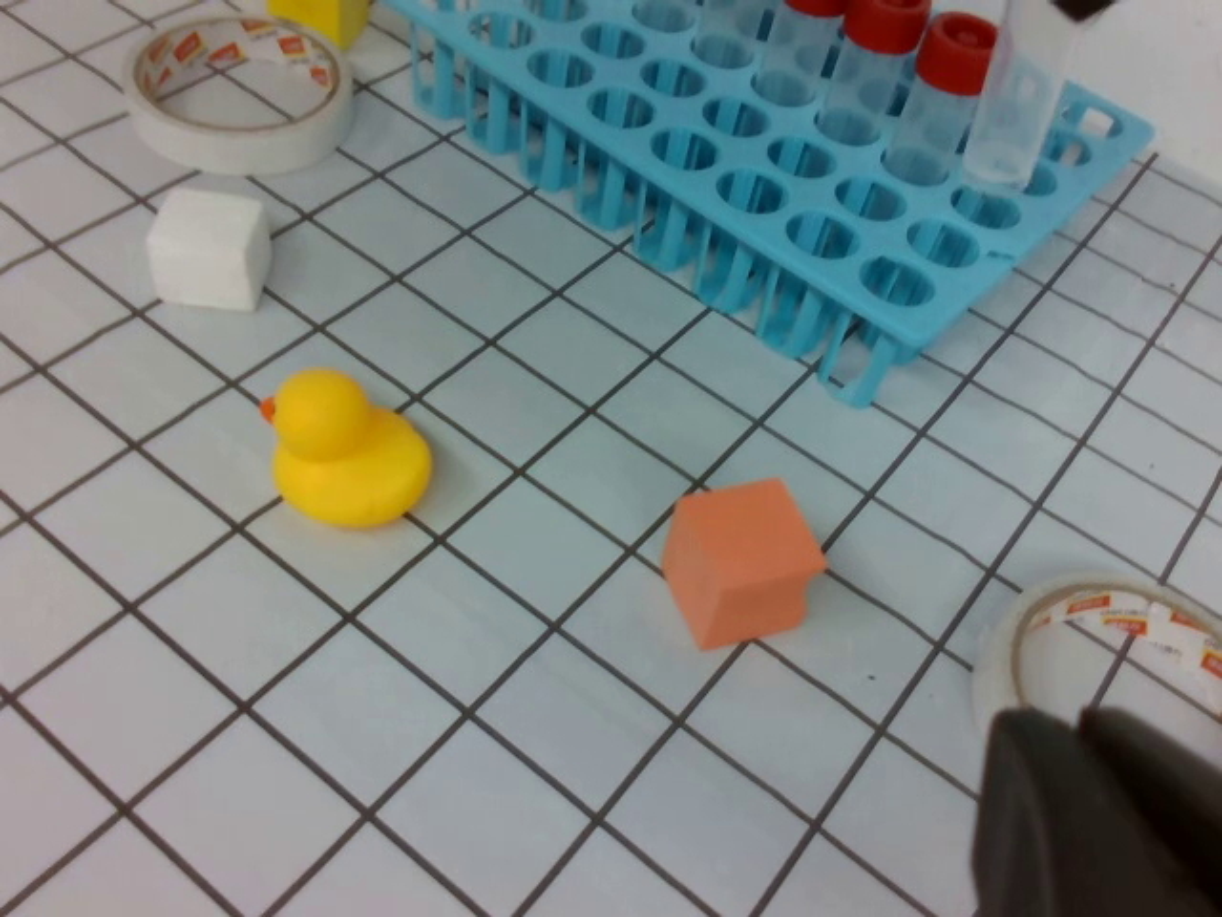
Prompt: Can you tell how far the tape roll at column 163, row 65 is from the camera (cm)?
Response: It's 50.3 cm away.

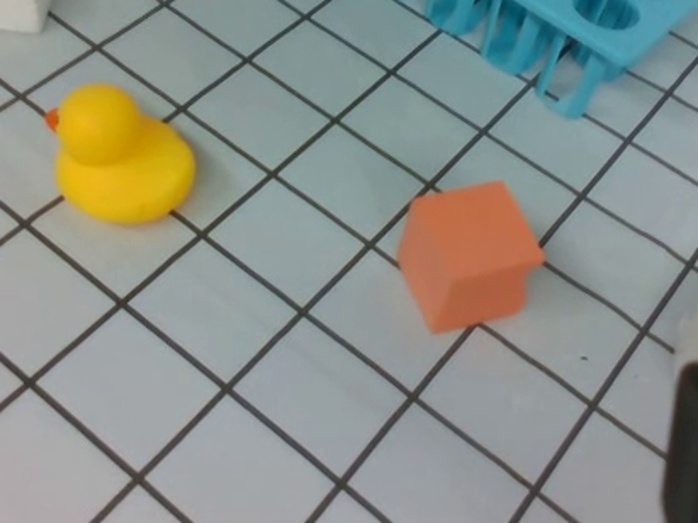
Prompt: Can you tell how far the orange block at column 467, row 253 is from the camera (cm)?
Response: It's 34.0 cm away.

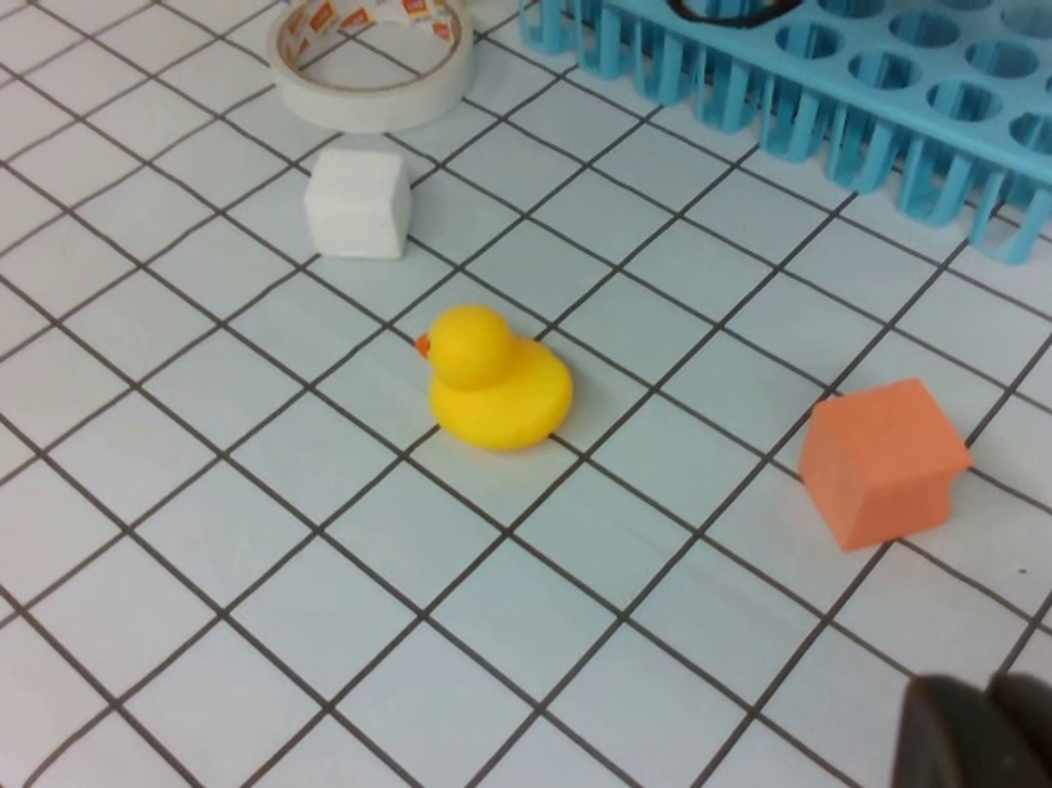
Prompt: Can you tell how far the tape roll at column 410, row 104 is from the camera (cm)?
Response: It's 48.3 cm away.

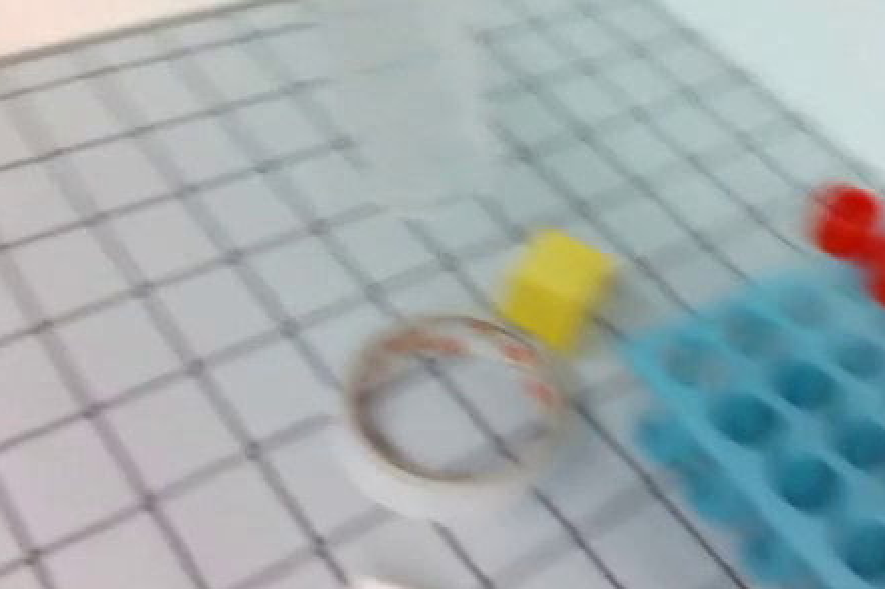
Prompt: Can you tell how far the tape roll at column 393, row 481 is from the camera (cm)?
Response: It's 45.1 cm away.

